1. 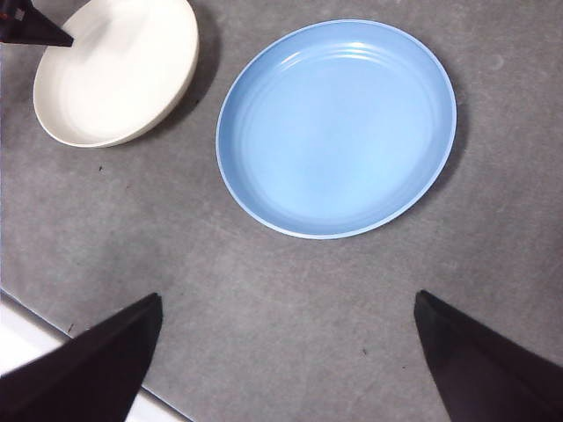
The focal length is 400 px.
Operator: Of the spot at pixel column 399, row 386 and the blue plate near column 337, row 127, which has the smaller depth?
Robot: The spot at pixel column 399, row 386
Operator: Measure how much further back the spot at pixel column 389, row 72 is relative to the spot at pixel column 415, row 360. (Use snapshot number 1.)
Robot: 6.6cm
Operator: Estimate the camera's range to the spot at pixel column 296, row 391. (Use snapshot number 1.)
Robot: 30.0cm
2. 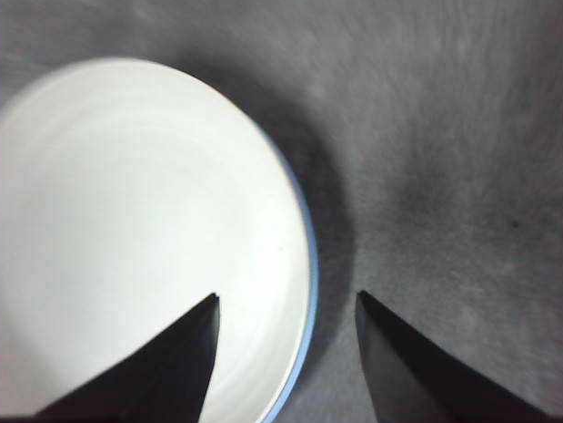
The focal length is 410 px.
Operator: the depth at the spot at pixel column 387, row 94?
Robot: 19.8cm
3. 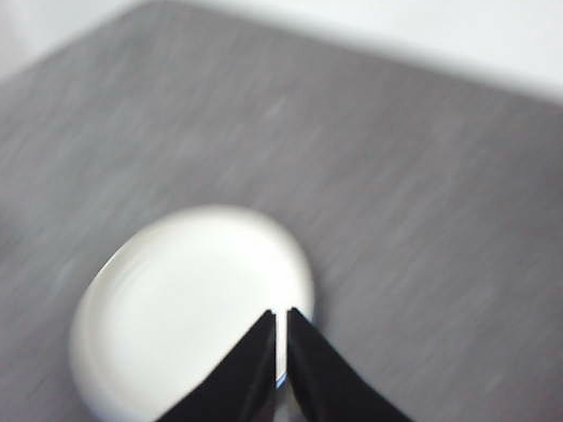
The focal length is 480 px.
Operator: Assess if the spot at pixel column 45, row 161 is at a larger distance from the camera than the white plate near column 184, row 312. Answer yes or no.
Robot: Yes
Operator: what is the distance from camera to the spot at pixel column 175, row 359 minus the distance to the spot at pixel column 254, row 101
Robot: -27.1cm
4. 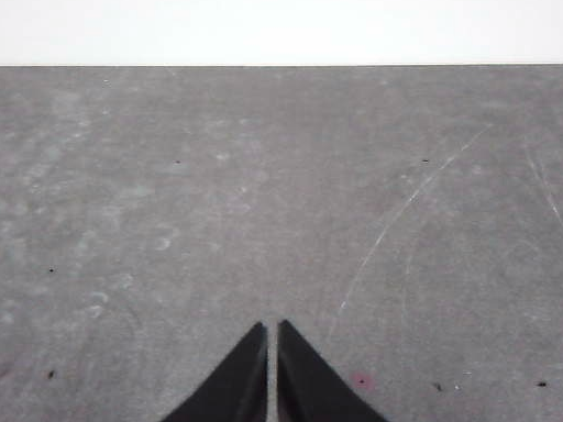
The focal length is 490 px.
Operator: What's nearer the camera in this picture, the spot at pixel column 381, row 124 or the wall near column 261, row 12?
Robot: The spot at pixel column 381, row 124
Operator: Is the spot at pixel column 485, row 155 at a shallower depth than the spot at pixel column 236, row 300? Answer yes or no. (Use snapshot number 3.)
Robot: No
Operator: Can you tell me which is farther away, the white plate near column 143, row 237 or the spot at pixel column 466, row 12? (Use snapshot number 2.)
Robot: The white plate near column 143, row 237
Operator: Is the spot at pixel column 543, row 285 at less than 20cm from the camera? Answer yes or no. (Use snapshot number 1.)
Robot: No
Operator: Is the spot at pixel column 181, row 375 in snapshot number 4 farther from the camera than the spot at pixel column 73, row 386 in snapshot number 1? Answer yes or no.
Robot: Yes
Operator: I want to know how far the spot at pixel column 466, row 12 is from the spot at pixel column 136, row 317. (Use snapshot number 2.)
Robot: 22.5cm
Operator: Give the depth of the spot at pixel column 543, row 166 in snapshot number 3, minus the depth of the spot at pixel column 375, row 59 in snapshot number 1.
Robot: 20.9cm
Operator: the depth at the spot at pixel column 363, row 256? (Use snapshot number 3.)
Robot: 49.6cm
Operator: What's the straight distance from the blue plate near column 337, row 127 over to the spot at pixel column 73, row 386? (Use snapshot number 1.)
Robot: 30.5cm
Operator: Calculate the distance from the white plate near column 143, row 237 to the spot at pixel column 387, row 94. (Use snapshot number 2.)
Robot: 15.0cm
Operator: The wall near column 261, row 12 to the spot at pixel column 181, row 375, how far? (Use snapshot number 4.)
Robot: 52.9cm
